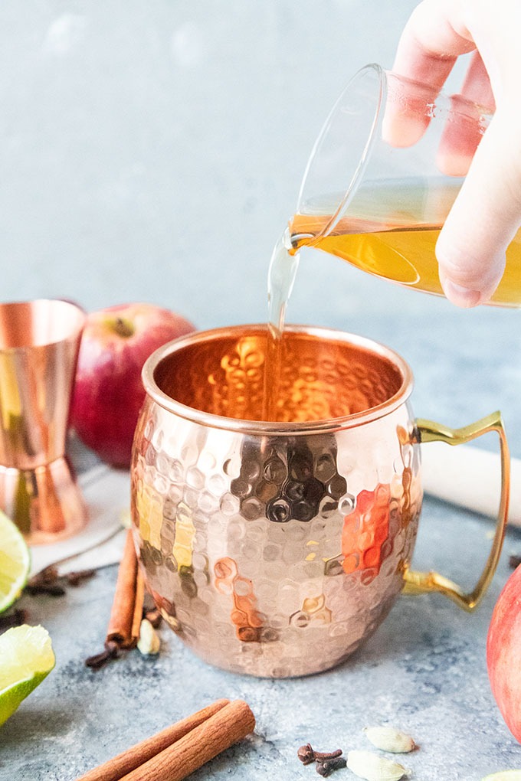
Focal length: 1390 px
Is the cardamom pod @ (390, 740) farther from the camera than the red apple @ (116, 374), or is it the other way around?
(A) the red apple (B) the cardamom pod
A
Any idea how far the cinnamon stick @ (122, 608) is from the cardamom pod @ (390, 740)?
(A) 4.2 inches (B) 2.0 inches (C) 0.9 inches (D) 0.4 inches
A
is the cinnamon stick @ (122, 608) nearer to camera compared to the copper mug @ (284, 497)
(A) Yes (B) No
B
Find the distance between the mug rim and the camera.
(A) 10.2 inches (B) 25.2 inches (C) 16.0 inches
C
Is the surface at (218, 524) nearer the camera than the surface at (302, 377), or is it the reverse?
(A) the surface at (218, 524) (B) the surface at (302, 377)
A
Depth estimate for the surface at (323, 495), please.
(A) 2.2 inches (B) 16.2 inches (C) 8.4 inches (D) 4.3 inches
B
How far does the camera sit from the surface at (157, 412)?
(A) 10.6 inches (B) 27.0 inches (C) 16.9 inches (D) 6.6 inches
C
